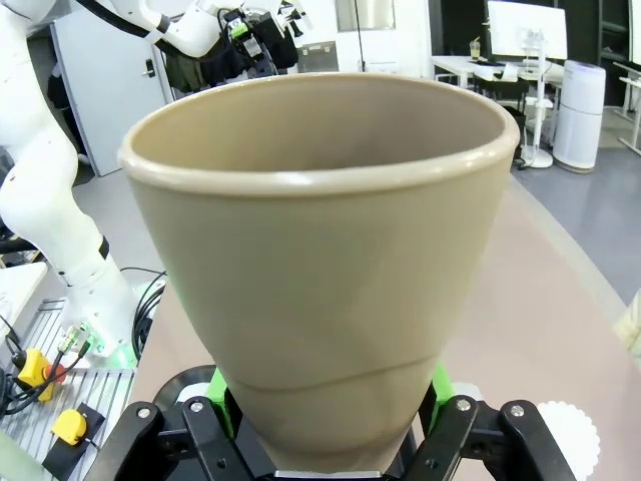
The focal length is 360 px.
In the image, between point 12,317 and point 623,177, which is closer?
point 12,317

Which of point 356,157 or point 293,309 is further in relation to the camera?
point 356,157

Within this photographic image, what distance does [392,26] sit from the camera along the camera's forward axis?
10.506 feet

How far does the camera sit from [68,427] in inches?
17.34

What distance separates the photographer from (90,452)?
437mm

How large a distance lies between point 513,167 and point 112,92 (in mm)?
3921

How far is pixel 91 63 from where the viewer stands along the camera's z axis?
9.552ft

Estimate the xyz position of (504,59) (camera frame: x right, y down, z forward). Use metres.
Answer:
(1.409, -1.499, 2.294)

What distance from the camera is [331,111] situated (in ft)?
0.361

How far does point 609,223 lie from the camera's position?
1812mm

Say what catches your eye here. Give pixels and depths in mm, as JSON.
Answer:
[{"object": "brown cup", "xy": [321, 251], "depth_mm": 54}, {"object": "coaster", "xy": [567, 432], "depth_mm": 263}]

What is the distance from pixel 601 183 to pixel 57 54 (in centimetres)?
530.0

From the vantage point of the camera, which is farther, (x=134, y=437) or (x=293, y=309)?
(x=134, y=437)

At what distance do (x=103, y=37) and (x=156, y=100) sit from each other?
970 millimetres

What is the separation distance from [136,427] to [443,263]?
95mm

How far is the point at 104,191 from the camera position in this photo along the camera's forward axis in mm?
3239

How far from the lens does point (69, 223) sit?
0.474m

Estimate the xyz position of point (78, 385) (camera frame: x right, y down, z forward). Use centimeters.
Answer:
(-46.4, 25.2, 54.7)
